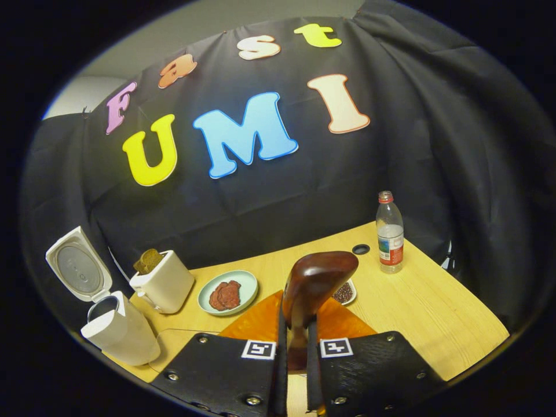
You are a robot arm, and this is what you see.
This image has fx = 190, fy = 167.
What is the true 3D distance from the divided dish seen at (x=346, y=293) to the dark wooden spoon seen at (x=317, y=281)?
36.3 cm.
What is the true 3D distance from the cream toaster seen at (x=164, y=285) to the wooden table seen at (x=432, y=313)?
68.2 cm.
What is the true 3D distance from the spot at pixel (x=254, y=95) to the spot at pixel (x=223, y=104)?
12.7 cm.
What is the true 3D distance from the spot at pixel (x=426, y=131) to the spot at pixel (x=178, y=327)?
110.4 cm.
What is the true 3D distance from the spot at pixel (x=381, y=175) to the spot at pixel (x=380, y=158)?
7.9 cm.
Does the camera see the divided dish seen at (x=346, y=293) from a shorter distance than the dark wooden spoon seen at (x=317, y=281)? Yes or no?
No.
